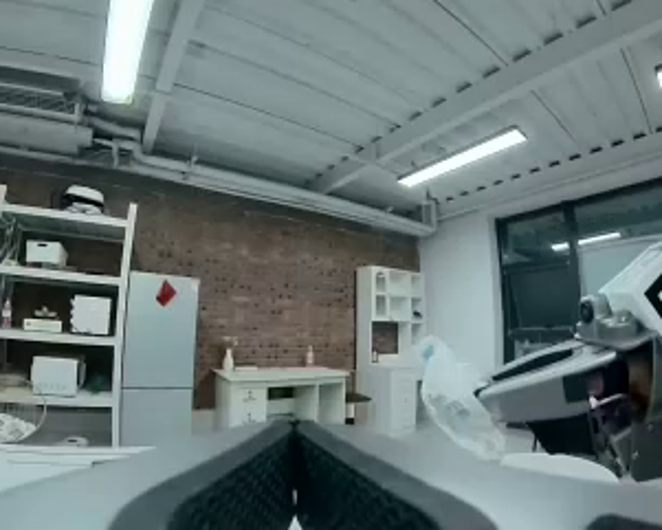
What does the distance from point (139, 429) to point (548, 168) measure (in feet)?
15.05

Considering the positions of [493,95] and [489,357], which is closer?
[493,95]

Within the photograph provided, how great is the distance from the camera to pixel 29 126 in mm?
1774

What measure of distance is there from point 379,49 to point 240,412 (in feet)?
9.21

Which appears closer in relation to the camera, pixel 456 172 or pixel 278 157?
pixel 278 157

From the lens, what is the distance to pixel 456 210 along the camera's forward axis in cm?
427.4

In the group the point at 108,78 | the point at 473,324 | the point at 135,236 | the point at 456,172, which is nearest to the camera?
the point at 108,78

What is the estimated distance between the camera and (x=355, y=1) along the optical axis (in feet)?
5.01

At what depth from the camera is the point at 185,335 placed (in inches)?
89.18

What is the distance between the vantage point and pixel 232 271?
3133mm

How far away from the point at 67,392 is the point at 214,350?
137.0 cm

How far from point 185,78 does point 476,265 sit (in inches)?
148.13

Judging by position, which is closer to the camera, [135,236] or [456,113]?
[456,113]

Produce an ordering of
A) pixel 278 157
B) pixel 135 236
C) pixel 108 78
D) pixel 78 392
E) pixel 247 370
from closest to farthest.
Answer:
pixel 108 78, pixel 78 392, pixel 135 236, pixel 247 370, pixel 278 157

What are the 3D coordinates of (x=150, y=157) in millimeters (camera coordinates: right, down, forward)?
(-1473, -905, 2422)

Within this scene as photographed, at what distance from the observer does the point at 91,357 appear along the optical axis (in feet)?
7.25

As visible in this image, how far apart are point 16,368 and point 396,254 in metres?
4.39

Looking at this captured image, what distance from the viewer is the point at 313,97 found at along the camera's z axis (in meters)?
2.37

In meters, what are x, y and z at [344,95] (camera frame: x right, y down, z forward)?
(0.120, -1.270, 2.346)

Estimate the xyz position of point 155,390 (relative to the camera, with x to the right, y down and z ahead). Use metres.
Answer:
(-1.238, 0.910, 2.081)

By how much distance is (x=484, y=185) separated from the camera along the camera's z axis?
12.805 feet

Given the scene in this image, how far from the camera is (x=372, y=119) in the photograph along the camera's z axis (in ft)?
8.70

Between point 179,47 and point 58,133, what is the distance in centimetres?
132.3
